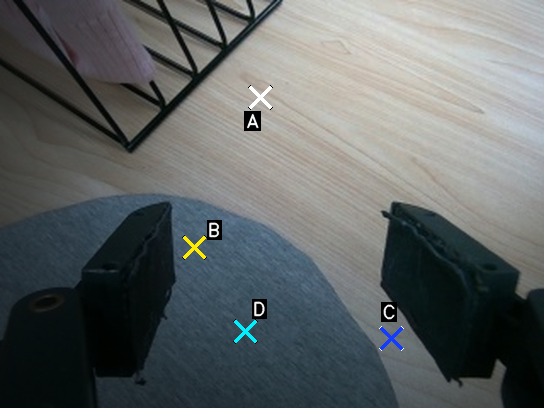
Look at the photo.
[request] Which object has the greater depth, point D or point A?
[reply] Point A
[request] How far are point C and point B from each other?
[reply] 10.3 cm
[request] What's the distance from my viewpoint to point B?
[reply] 18.1 cm
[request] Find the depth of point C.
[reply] 17.6 cm
